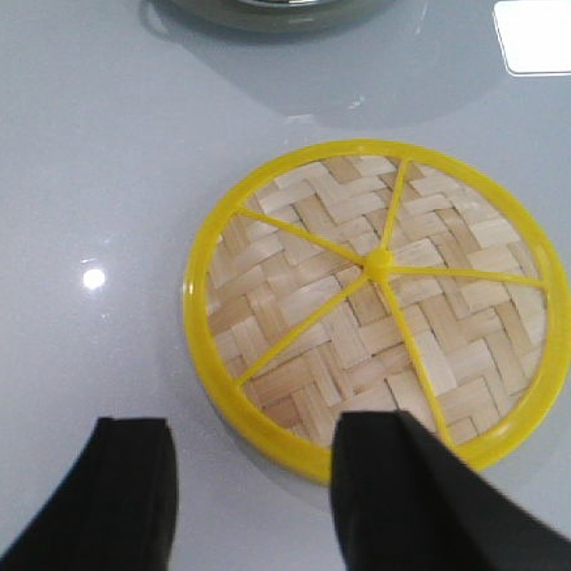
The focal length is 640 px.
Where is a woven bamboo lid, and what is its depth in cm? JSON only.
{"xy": [367, 276], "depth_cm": 35.3}
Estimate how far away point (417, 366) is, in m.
0.34
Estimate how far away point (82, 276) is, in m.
0.41
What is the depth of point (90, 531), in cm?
7.9
